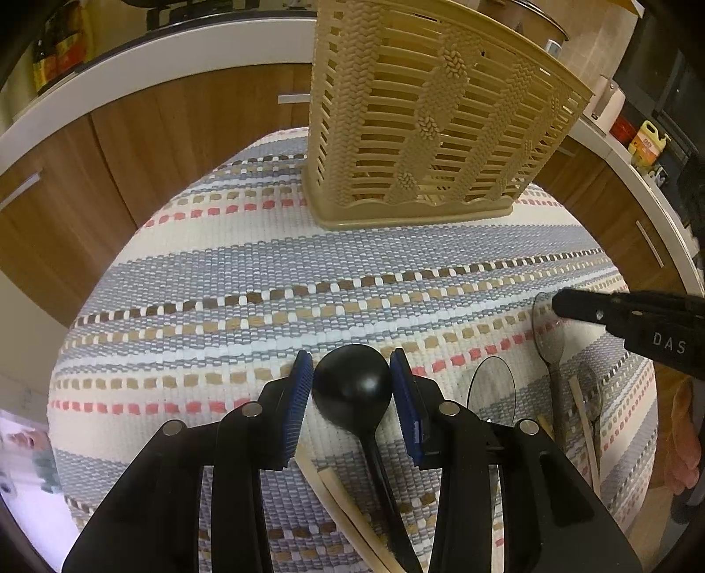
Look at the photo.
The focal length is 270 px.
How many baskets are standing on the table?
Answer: There is one basket on the table.
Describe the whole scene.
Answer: A round table covered with a striped woven cloth stands in a kitchen, with a slatted plastic basket at the back. A black spoon, some wooden sticks and several other utensils lie on the cloth near a dark gripper. Wooden cabinets and a pale countertop curve around the background.
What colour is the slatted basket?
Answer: Tan or mustard yellow.
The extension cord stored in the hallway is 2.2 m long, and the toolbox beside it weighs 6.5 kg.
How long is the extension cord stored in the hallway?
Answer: The extension cord is 2.2 m long.
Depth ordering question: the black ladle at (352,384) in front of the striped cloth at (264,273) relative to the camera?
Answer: Yes
